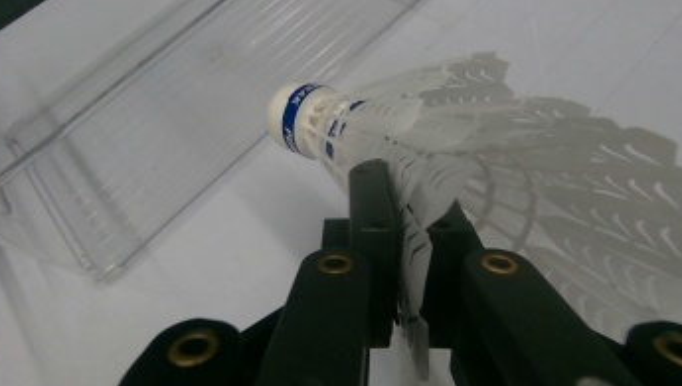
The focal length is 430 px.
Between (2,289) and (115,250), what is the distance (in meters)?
0.063

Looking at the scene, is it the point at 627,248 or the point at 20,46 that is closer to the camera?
the point at 627,248

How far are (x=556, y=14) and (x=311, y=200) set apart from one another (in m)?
0.162

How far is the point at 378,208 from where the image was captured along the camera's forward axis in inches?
3.38

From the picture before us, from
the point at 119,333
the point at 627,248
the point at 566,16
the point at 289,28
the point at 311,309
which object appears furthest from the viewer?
the point at 289,28

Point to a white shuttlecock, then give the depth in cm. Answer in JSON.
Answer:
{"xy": [404, 147], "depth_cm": 10.4}

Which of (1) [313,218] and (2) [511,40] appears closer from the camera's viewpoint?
(1) [313,218]

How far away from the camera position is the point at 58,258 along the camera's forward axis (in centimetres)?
22.2

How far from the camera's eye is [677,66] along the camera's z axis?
0.621ft

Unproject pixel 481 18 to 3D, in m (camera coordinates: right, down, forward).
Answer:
(0.077, -0.096, 0.231)

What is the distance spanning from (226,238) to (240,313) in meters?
0.037

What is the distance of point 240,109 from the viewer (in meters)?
0.240

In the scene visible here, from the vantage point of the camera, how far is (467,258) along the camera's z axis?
0.244 ft

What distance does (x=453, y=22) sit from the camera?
0.771 ft

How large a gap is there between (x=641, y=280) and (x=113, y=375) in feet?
0.686

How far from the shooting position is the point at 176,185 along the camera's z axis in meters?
0.225

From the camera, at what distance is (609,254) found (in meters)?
0.142

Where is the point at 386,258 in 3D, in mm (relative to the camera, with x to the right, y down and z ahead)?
(9, 12, 81)
